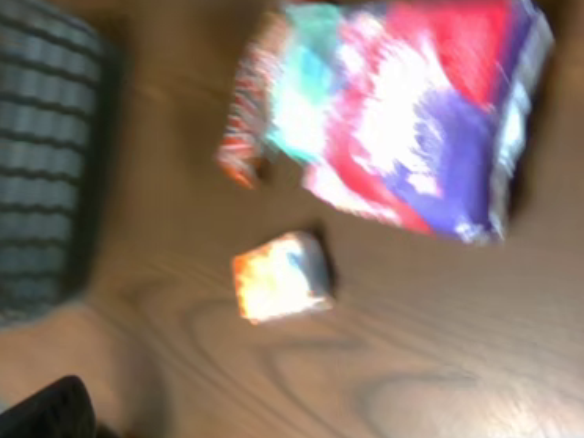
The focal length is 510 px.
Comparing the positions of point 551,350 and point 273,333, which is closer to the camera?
point 551,350

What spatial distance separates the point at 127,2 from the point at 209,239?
1.010ft

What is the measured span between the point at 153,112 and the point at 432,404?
40.0cm

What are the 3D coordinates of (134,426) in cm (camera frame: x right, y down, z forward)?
(-16.4, 21.8, 54.6)

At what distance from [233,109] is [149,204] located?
5.89 inches

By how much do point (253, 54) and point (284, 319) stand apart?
0.710 ft

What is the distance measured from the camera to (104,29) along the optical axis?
0.623m

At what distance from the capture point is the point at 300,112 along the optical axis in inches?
14.03

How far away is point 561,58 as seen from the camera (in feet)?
0.923

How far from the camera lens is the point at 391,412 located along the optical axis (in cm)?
34.4

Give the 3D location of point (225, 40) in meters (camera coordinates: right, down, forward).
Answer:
(-0.060, -0.165, 0.477)

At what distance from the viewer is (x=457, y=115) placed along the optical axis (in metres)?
0.261

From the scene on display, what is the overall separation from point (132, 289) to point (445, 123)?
407 millimetres

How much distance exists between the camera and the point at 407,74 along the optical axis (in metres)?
0.277

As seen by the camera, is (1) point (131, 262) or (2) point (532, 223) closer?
(2) point (532, 223)

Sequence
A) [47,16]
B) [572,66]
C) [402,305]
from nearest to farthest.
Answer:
[572,66] < [402,305] < [47,16]

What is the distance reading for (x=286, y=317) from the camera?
41.2 centimetres

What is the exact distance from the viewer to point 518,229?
0.293m

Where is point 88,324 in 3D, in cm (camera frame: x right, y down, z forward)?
(-23.6, 12.4, 61.5)

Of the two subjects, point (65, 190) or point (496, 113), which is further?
point (65, 190)

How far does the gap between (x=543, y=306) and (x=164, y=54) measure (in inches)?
17.28

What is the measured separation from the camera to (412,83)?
275 millimetres

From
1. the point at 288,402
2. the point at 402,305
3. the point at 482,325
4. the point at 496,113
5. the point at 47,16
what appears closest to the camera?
the point at 496,113
